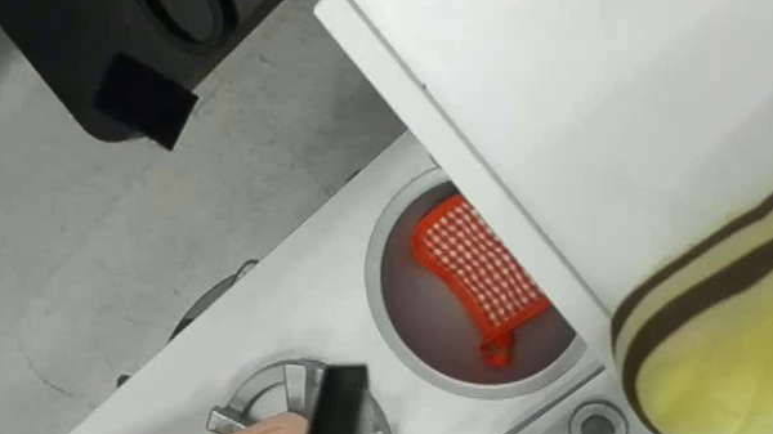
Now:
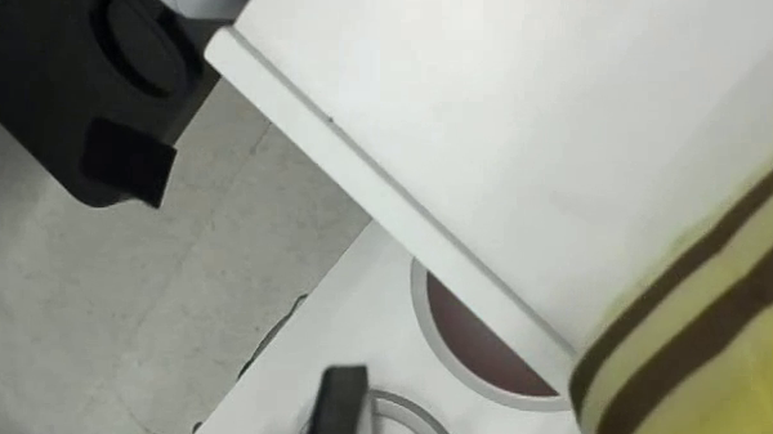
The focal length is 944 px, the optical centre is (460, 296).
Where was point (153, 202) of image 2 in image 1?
[166, 146]
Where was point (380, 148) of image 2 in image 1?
[466, 117]
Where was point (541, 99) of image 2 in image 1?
[620, 94]
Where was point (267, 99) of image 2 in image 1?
[368, 59]
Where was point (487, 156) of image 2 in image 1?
[564, 137]
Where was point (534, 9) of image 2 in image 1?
[626, 14]
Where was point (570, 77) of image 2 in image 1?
[649, 78]
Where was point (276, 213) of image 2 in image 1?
[212, 178]
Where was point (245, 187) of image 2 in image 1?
[184, 148]
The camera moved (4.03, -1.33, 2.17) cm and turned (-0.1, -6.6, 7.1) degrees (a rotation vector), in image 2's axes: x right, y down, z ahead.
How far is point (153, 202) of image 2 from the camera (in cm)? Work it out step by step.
In image 1: (166, 146)
Lens distortion: small
Without the rotation = (166, 146) rotated by (0.1, 6.6, -7.1) degrees = (266, 179)
Parallax in x = 266 - 153 = 113 px
Pixels from centre = 266 - 460 = -194 px
Depth = (focal length · move right - pixels from centre · move ahead) / parallax = (944 · 4.03 - (-194) · 2.17) / 113 = (3804.32 - (-420.98)) / 113 = 4225.3 / 113 = 37.4 cm
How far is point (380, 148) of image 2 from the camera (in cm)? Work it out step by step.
In image 1: (466, 117)
Lens distortion: small
Without the rotation = (466, 117) rotated by (0.1, 6.6, -7.1) degrees = (553, 108)
Parallax in x = 553 - 380 = 173 px
Pixels from centre = 553 - 460 = 93 px
Depth = (focal length · move right - pixels from centre · move ahead) / parallax = (944 · 4.03 - 93 · 2.17) / 173 = (3804.32 - 201.81) / 173 = 3602.51 / 173 = 20.8 cm
